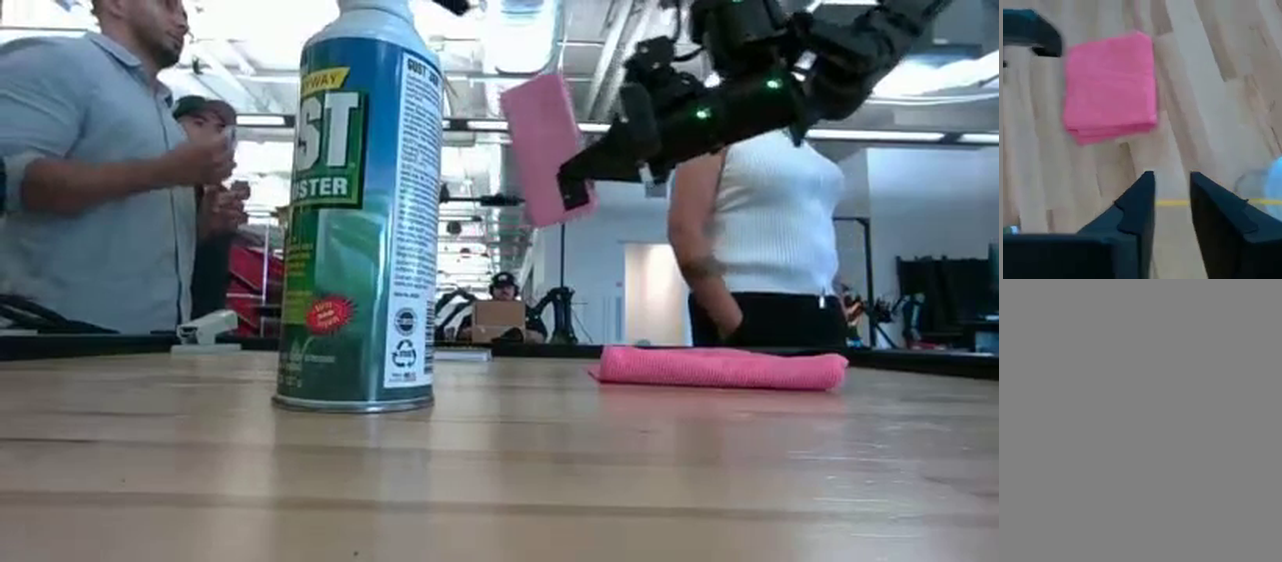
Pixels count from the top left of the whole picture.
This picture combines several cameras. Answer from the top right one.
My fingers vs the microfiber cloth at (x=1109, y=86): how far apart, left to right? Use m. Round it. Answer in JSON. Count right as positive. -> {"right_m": -0.08}
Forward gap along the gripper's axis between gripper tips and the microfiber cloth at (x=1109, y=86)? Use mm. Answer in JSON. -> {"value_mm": 297}
